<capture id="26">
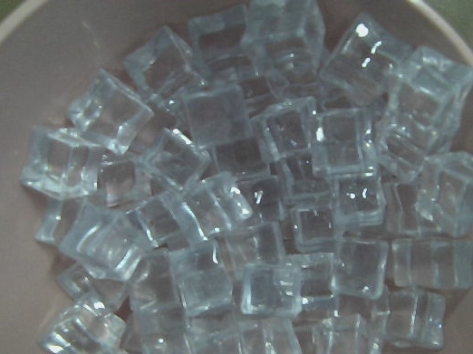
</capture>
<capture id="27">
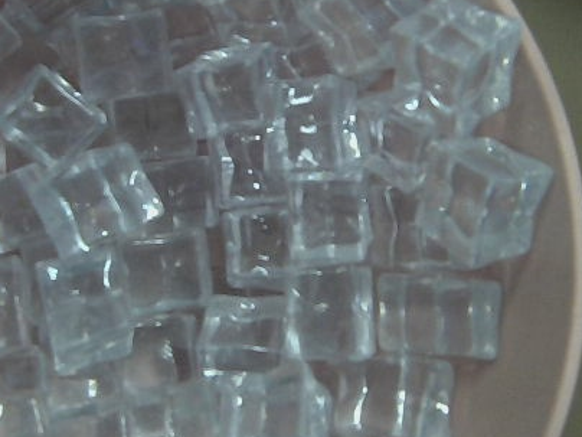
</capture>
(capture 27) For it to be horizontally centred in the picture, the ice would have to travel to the left.
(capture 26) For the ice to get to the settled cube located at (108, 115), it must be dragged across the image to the left.
